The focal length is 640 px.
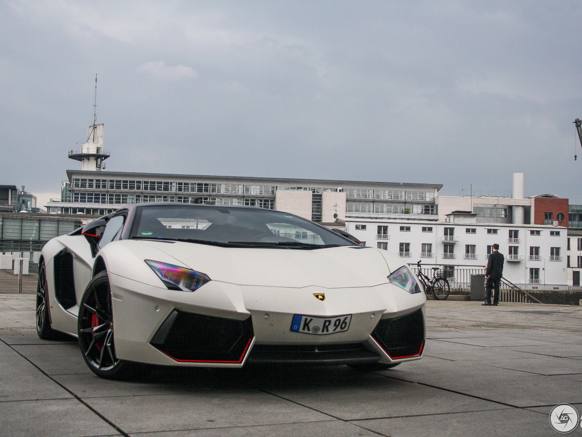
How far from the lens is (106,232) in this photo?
4.90 meters

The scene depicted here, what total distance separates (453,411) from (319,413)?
2.27ft

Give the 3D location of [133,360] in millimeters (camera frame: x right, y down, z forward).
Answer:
(-889, 803, 3603)

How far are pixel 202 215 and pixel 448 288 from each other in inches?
673

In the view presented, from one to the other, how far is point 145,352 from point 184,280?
1.47 ft

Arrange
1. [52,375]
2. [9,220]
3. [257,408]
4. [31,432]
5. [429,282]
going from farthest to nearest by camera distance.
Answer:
[9,220]
[429,282]
[52,375]
[257,408]
[31,432]

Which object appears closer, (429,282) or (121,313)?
(121,313)

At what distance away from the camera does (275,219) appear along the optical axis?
16.1 ft

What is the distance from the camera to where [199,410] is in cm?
315

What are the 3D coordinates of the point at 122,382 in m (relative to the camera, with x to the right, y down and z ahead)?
(-1.01, 0.98, 3.82)

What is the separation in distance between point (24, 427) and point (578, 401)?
110 inches

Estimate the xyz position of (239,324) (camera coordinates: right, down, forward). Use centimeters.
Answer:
(-28, 57, 347)

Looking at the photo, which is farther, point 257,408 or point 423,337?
point 423,337

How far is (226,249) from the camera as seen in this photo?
3.99 m

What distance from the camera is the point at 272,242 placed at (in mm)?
4478

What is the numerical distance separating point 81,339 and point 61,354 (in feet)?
3.01

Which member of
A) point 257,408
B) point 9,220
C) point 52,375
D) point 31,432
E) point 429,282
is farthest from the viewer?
point 9,220

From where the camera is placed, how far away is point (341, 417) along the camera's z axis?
121 inches

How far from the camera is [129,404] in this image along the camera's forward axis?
10.6 feet

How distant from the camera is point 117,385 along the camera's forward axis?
3.72 m

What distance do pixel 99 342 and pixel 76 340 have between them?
6.65 ft

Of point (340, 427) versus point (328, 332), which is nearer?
point (340, 427)

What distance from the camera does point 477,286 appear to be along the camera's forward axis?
20.0 meters
